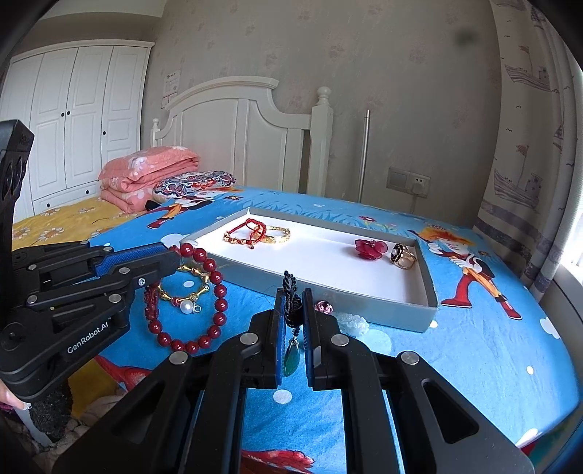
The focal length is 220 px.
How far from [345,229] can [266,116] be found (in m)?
0.848

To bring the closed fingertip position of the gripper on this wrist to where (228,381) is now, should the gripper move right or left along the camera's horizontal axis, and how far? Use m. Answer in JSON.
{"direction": "left", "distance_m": 0.019}

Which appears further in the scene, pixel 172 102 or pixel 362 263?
pixel 172 102

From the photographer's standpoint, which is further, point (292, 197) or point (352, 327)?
point (292, 197)

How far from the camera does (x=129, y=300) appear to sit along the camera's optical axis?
9.0 centimetres

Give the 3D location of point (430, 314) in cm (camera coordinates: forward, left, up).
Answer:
(16.6, -12.3, -6.5)

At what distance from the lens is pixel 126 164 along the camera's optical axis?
0.904 metres

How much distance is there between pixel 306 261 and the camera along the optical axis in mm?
291

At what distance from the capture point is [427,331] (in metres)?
0.180

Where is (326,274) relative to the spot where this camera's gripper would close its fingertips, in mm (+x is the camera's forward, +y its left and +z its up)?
(135, -38, -3)

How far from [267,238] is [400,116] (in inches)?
30.11

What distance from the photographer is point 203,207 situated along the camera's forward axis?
471 mm

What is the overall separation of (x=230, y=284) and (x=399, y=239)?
0.247m

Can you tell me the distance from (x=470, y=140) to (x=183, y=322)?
39.02 inches

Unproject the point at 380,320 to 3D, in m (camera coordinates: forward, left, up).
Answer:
(0.187, -0.081, -0.073)

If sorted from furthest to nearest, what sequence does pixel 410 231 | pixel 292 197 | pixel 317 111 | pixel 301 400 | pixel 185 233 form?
pixel 317 111
pixel 292 197
pixel 410 231
pixel 185 233
pixel 301 400

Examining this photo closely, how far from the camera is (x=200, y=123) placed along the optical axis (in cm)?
115.6

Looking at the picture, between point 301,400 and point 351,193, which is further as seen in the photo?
point 351,193

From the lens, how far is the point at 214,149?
1.161 m

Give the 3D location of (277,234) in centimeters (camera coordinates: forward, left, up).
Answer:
(35.4, 2.4, 1.0)

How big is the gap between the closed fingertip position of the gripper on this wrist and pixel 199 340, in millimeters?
91

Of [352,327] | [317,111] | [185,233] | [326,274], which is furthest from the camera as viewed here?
[317,111]

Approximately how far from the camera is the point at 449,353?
5.94 inches

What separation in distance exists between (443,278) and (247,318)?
0.269 meters

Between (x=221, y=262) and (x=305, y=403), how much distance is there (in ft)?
0.526

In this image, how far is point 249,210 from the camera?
0.388m

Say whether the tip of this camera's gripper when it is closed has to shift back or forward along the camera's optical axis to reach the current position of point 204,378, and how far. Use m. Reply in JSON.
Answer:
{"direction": "back", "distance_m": 0.070}
